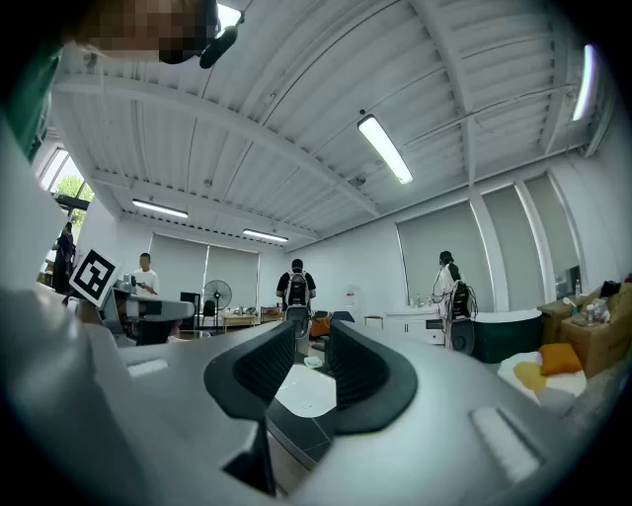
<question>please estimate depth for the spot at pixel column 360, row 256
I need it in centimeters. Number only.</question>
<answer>332.0</answer>
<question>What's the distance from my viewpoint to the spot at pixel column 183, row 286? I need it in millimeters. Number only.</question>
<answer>3307</answer>
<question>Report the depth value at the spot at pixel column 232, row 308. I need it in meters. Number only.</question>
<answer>4.030</answer>
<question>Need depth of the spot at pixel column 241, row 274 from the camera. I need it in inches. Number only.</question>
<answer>173.9</answer>
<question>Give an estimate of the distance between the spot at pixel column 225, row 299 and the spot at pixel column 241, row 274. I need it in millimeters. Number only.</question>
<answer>1148</answer>
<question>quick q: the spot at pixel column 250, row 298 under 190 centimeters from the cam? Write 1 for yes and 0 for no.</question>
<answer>0</answer>
